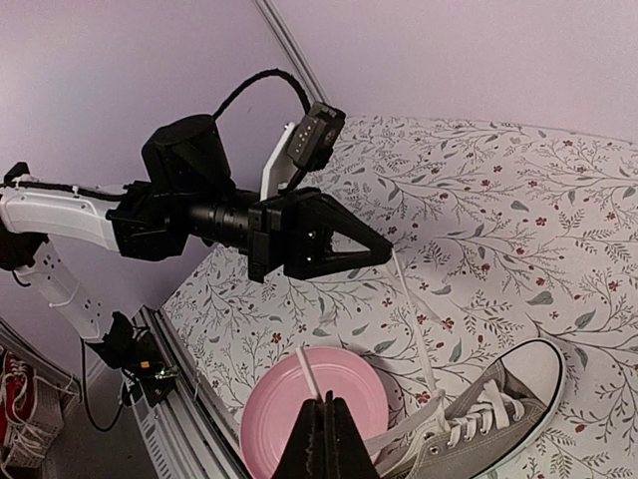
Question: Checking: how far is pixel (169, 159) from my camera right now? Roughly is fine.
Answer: It's about 26 centimeters away.

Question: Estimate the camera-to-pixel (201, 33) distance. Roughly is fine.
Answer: I'd estimate 68 centimeters.

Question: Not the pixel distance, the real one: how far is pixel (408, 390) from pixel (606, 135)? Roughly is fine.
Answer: Close to 53 centimeters.

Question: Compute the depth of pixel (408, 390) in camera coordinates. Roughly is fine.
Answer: It's about 35 centimeters away.

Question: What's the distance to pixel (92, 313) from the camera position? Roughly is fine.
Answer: Estimated at 46 centimeters.

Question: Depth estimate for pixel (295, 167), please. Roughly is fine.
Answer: 27 centimeters or so.

